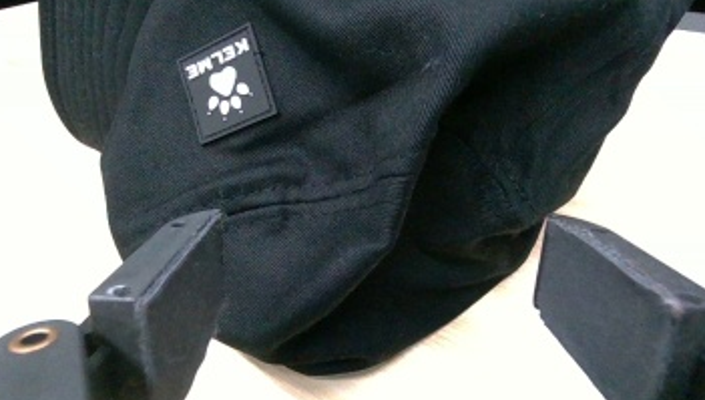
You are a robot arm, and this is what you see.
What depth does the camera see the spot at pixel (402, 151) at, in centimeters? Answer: 12.0
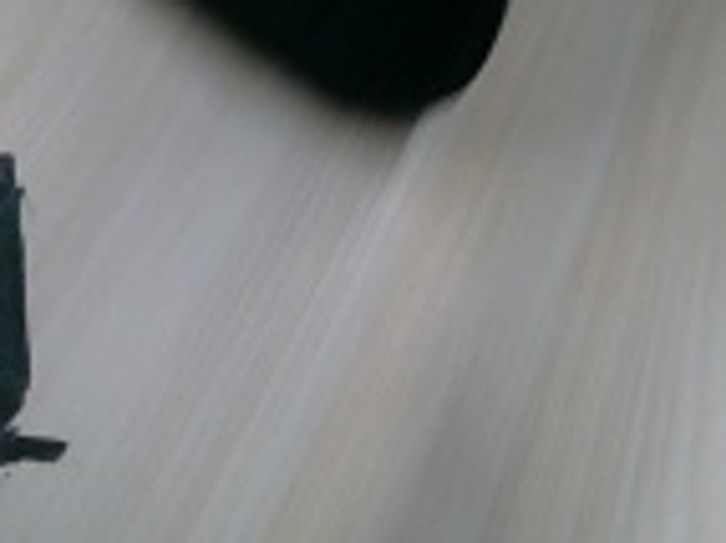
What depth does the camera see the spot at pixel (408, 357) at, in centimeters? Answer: 19.3
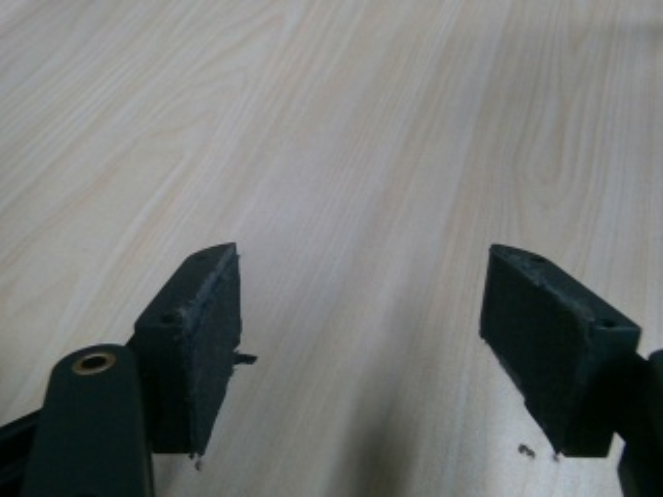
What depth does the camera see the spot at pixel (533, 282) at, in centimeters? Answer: 8.5
